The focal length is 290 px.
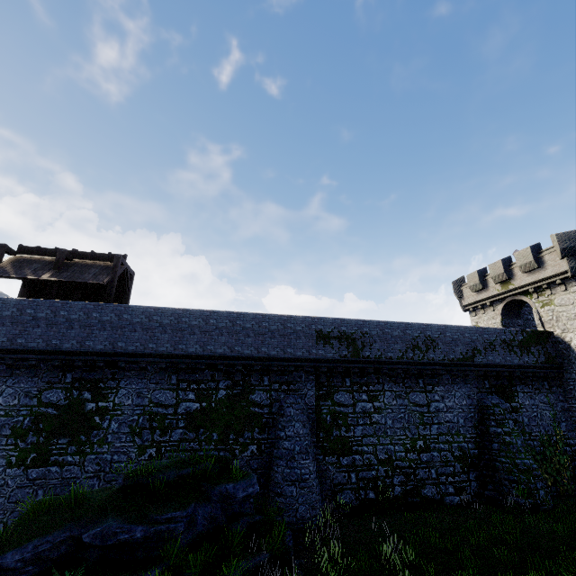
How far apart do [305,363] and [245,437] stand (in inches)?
201

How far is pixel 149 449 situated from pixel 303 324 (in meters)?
10.2

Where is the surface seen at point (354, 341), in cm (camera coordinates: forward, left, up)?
(1784, -410, -332)

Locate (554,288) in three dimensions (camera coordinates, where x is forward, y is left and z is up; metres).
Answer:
(21.59, -20.01, -0.03)

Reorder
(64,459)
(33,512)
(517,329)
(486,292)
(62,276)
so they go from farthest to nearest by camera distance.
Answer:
(486,292) > (517,329) > (62,276) > (64,459) > (33,512)

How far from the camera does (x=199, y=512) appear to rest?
9789 millimetres

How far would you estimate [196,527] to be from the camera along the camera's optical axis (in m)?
9.48

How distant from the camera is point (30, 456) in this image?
13.2 metres

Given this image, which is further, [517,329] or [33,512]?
[517,329]

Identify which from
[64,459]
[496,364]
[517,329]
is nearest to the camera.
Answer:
[64,459]

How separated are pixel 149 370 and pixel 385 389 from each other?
13.8 meters

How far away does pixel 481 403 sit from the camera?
18.7 m

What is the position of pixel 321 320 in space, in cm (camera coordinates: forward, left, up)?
(1783, -209, -203)

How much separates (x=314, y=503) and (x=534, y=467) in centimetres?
1293

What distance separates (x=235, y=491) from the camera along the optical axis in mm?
10930

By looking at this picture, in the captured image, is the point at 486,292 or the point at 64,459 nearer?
the point at 64,459

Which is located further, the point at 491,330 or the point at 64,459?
the point at 491,330

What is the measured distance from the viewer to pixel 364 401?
17.3m

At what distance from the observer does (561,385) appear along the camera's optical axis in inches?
813

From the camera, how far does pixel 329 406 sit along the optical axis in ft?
55.0

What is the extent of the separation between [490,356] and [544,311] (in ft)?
23.2

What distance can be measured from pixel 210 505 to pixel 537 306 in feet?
86.7

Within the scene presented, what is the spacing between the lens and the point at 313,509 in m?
13.5
